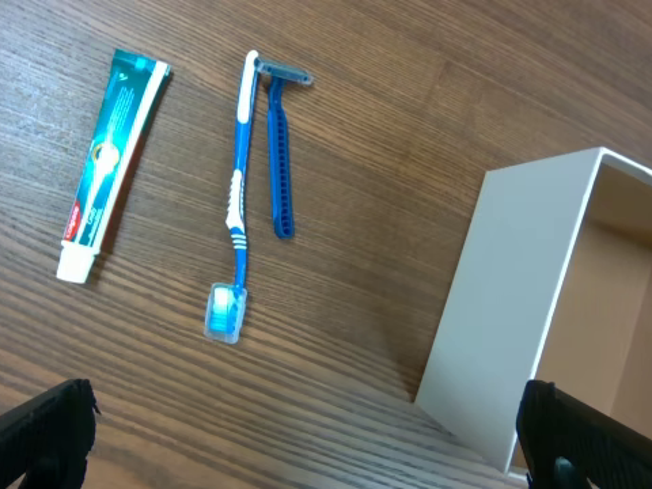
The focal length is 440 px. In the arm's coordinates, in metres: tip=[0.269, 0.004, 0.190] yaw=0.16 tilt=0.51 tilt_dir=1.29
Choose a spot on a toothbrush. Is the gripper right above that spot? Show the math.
Toothbrush: at (228, 298)
Where the gripper would land: (237, 298)
Error right in the image: about -0.005 m
Error up in the image: about 0.000 m
Image right, in the arm's axes = (cos(yaw), sin(yaw)) = (cos(0.16), sin(0.16)) = (0.987, 0.159)
Image up, in the arm's axes = (-sin(yaw), cos(yaw)) = (-0.159, 0.987)
Move = error right * image right + error up * image up = -0.005 * (0.987, 0.159) + 0.000 * (-0.159, 0.987) = (-0.005, -0.001) m
New position = tip + move = (0.269, 0.004) + (-0.005, -0.001) = (0.264, 0.003) m
Distance to move = sqrt((-0.005)^2 + (-0.001)^2) = 0.005 m
Lined up (within 0.02 m)? 0.005 < 0.02, so yes
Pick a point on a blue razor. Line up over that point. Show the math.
Blue razor: at (285, 74)
Where the gripper would land: (237, 298)
Error right in the image: about 0.029 m
Error up in the image: about 0.144 m
Image right, in the arm's axes = (cos(yaw), sin(yaw)) = (cos(0.16), sin(0.16)) = (0.987, 0.159)
Image up, in the arm's axes = (-sin(yaw), cos(yaw)) = (-0.159, 0.987)
Move = error right * image right + error up * image up = 0.029 * (0.987, 0.159) + 0.144 * (-0.159, 0.987) = (0.006, 0.147) m
New position = tip + move = (0.269, 0.004) + (0.006, 0.147) = (0.275, 0.151) m
Distance to move = sqrt(0.006^2 + 0.147^2) = 0.147 m
Lined up before the move (within 0.02 m)? 0.147 >= 0.02, so no
